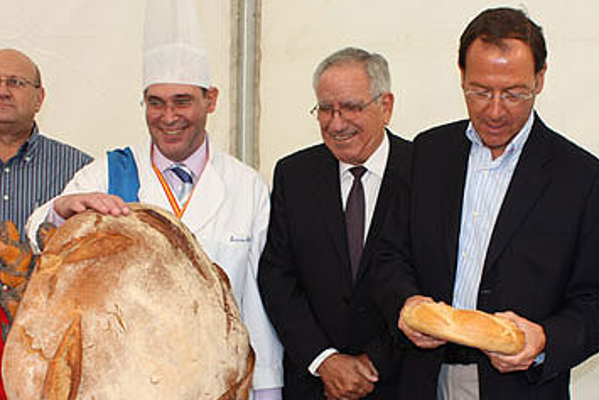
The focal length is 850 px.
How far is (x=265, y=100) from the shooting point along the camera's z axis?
14.6ft

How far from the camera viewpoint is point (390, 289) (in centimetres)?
214

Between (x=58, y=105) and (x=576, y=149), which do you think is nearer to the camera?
(x=576, y=149)

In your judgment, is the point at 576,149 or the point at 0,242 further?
the point at 576,149

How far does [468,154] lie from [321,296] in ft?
2.05

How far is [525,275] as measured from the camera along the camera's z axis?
203 centimetres

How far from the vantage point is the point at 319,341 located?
2431 millimetres

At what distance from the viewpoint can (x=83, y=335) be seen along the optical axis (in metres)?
1.45

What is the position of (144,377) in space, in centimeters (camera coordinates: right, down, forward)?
(-27, 31, 147)

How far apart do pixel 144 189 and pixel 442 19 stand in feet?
5.45

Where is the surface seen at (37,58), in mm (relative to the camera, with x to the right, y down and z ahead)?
(-1141, -616, 3882)

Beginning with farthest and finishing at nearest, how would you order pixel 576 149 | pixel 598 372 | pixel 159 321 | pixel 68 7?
pixel 68 7 → pixel 598 372 → pixel 576 149 → pixel 159 321

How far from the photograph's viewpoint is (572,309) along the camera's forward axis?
6.61 feet

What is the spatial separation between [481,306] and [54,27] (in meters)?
2.61

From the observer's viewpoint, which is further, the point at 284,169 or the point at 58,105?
the point at 58,105

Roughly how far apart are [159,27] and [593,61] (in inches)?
60.7

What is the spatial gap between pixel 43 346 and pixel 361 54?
1.47 m

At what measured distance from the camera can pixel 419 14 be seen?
3.64m

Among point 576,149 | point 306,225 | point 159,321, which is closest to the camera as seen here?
point 159,321

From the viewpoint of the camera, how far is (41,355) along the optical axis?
1439mm

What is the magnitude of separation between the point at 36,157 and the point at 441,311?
1986 millimetres

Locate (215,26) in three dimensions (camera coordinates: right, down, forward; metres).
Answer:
(-0.42, -0.86, 4.36)

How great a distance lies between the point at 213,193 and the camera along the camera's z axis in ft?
8.08
